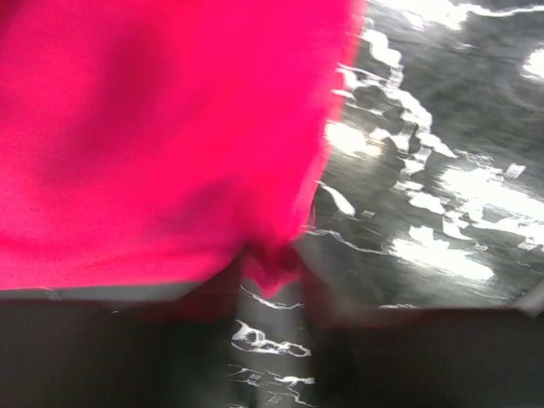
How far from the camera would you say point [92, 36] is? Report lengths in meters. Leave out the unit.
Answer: 0.095
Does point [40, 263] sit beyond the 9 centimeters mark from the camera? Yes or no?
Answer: Yes
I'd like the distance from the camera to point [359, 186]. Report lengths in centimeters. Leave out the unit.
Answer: 13.6
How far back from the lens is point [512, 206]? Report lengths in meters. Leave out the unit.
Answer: 0.146
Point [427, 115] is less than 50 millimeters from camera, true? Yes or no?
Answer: No
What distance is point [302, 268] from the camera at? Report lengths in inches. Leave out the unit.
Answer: 4.3
